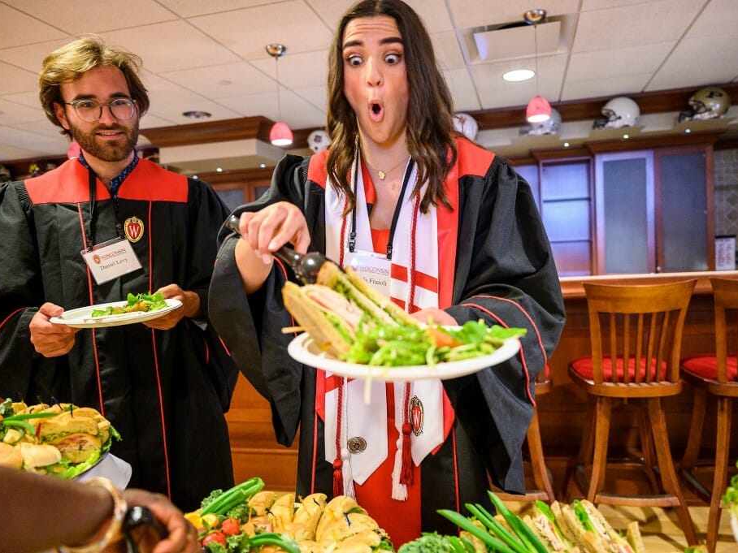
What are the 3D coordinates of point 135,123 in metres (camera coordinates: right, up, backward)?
(-0.76, 0.50, -1.78)

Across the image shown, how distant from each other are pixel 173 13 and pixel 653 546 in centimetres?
438

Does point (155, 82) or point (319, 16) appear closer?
point (319, 16)

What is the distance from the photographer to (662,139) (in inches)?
259

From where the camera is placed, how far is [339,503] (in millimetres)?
1084

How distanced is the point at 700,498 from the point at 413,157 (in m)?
2.75

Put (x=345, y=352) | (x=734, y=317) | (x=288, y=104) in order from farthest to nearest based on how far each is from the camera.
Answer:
(x=288, y=104) → (x=734, y=317) → (x=345, y=352)

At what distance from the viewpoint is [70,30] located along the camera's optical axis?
405 cm

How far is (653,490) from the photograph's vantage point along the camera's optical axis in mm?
2897

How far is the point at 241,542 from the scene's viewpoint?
0.93 metres

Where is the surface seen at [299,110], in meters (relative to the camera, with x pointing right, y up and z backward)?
(-0.86, 2.06, -6.70)

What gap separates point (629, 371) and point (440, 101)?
1938 millimetres

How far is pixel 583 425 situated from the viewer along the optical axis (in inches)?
124

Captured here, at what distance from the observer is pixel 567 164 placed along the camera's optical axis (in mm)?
7244

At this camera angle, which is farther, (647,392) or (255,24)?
(255,24)

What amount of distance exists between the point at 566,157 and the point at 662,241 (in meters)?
1.65

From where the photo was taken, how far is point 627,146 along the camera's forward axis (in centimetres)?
675

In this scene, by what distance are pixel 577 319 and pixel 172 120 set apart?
579 centimetres

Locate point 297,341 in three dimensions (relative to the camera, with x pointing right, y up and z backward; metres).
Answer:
(-0.10, -0.09, -0.75)

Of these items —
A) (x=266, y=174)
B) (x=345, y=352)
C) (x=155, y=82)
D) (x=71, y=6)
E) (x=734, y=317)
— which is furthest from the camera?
(x=266, y=174)

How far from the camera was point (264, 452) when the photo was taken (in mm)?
3426

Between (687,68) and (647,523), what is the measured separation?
4755 millimetres

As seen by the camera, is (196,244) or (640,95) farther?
(640,95)
